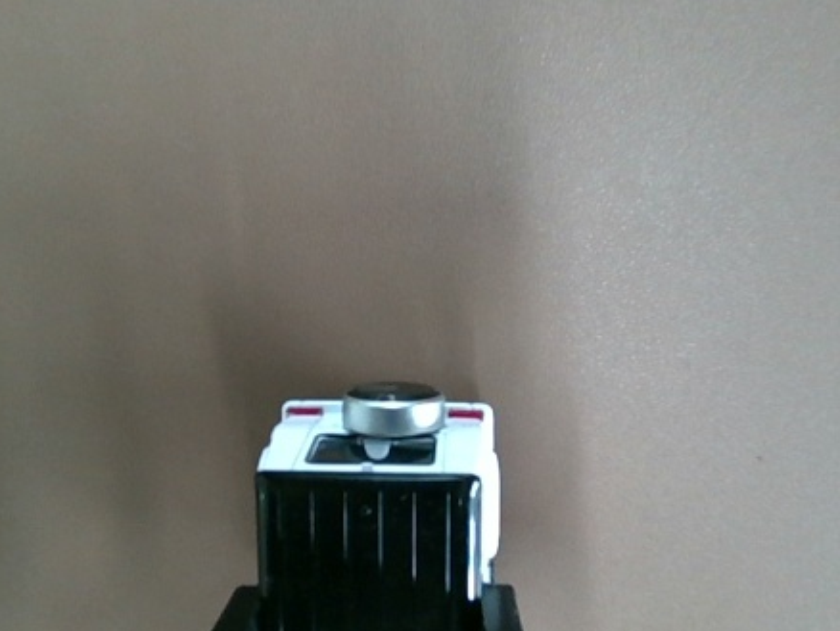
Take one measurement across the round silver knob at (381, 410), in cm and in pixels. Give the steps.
Physical span ≈ 2.0 cm
Edge pixels: (342, 410), (443, 410)
Apparent span = 443 − 342 = 101 px
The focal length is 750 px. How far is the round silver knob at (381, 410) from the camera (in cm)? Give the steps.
Depth = focal length × physical span / apparent span = 750 × 2.0 / 101 = 14.9 cm
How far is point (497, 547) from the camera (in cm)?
18.4
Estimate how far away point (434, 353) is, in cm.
17.8
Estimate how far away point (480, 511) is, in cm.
13.6
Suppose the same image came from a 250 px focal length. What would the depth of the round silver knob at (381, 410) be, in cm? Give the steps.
Depth = focal length × physical span / apparent span = 250 × 2.0 / 101 = 5.0 cm
